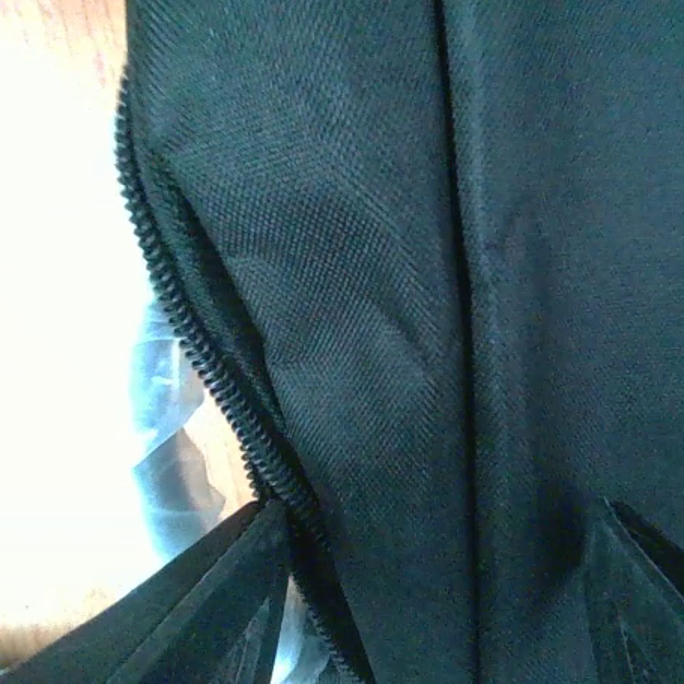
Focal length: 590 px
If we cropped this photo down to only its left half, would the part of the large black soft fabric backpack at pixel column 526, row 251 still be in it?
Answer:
no
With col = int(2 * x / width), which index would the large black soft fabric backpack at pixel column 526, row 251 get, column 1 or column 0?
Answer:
column 1
